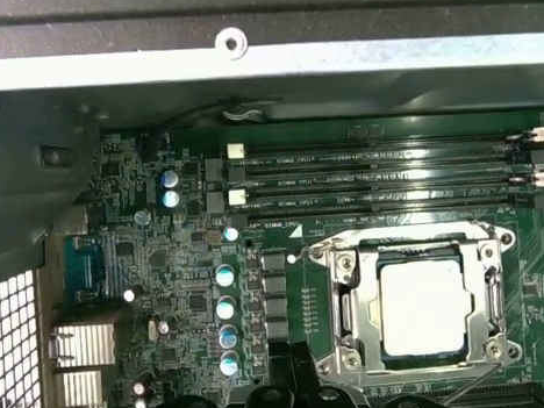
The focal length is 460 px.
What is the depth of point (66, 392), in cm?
18.6
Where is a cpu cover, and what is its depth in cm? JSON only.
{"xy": [355, 300], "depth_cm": 21.4}
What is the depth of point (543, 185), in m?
0.21
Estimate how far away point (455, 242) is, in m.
0.22
